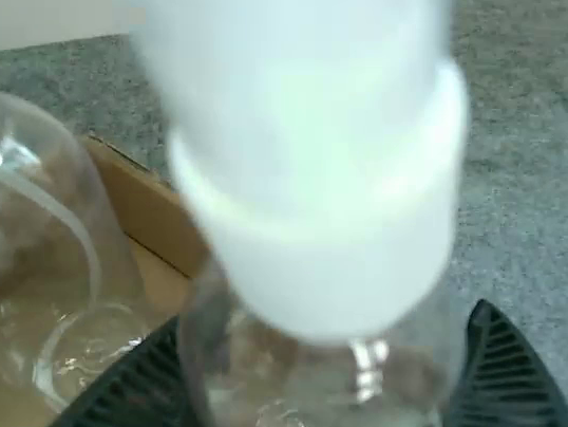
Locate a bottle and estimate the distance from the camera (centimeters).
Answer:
(285, 401), 9.6 centimeters

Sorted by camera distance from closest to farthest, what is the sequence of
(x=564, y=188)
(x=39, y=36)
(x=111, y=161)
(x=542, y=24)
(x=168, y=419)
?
(x=168, y=419)
(x=111, y=161)
(x=564, y=188)
(x=39, y=36)
(x=542, y=24)

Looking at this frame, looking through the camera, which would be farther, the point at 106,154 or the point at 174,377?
the point at 106,154

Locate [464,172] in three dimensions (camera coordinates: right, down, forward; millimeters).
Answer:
(76, -17, 201)

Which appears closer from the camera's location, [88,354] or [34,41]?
[88,354]

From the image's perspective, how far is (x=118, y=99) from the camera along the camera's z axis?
0.224 metres

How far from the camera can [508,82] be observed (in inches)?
9.38

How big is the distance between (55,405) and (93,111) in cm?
13.2

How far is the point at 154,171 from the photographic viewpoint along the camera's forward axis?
197mm

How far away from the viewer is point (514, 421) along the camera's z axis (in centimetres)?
8.2

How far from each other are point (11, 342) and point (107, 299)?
31 mm

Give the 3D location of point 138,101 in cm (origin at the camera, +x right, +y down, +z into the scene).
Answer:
(-6.9, -5.3, 22.4)

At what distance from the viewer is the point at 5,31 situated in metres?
0.239

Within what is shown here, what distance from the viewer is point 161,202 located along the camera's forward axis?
0.470 feet

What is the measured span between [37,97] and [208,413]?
0.190 m

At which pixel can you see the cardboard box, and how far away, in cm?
(153, 217), 15.3 cm

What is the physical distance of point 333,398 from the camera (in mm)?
95

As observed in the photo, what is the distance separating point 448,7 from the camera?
10.97 inches

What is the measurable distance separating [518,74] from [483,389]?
7.89 inches
